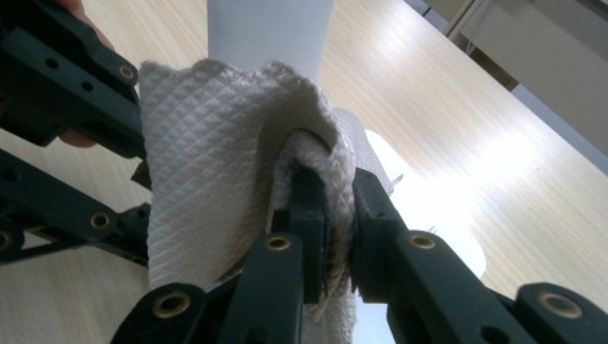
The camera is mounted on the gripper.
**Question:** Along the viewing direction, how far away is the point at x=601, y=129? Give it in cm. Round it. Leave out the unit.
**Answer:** 120

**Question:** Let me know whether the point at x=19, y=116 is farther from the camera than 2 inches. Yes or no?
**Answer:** yes

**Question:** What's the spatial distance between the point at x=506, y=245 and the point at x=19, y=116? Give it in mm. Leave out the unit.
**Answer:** 291

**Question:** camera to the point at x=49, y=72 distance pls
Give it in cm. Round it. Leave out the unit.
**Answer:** 9

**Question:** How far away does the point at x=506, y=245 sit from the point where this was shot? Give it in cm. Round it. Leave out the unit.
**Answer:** 23

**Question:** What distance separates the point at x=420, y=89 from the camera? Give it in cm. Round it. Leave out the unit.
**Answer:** 33

